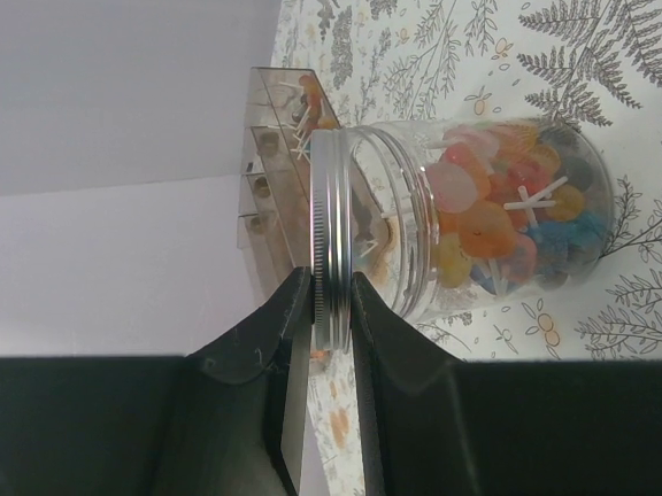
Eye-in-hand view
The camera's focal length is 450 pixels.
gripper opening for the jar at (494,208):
0.076 m.
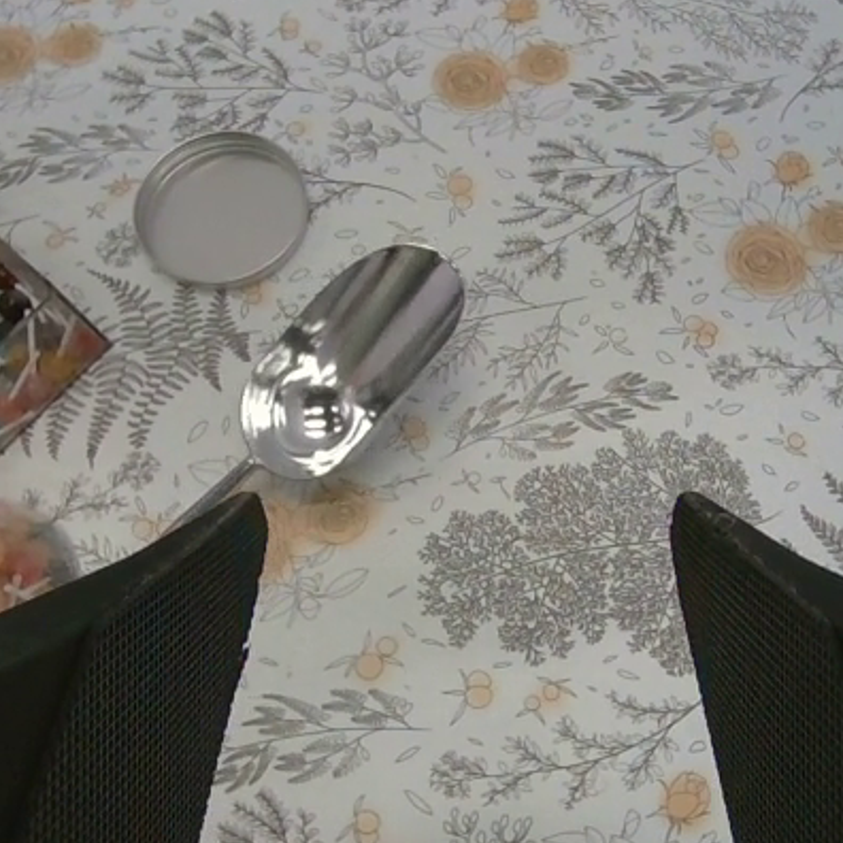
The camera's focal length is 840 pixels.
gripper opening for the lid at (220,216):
0.088 m.
